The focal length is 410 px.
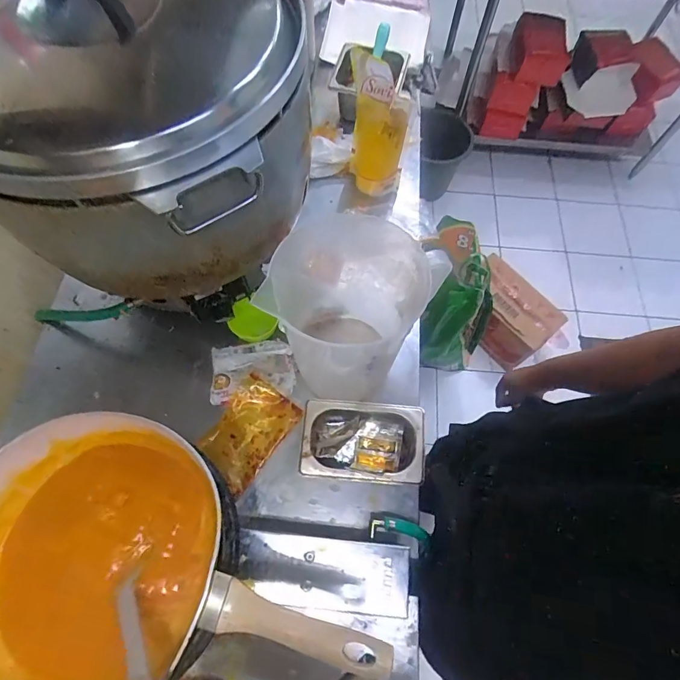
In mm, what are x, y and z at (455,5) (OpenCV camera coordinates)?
(474, -1372, 1699)

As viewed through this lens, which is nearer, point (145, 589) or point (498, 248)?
point (145, 589)

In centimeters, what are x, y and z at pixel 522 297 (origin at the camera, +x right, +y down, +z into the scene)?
(62.2, -14.4, 140.8)

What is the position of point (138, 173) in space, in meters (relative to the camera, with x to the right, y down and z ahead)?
(-0.196, -0.162, 0.403)

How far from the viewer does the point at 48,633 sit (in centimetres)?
44.0

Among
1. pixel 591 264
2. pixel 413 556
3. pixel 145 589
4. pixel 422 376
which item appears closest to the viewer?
pixel 145 589

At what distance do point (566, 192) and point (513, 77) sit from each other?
52.0 cm

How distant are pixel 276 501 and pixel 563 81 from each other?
71.20 inches

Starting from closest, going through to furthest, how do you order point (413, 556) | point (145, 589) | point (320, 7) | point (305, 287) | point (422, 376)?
point (145, 589)
point (413, 556)
point (305, 287)
point (320, 7)
point (422, 376)

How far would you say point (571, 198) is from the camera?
1783mm

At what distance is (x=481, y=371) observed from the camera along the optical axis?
5.060 feet

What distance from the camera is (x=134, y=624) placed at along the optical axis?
40.2 cm

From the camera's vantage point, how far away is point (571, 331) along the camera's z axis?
1.572 meters

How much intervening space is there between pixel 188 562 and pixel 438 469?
0.376 m

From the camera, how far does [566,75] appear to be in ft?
5.015

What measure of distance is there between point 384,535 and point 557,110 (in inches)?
70.93

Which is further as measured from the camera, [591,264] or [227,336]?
[591,264]

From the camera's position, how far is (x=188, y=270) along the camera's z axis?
0.552 metres

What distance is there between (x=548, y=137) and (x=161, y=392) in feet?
6.029

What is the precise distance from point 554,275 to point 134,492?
169.2 cm

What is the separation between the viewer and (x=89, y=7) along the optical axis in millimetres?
453

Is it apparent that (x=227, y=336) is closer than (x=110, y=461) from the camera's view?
No

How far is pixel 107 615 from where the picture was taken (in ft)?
1.518
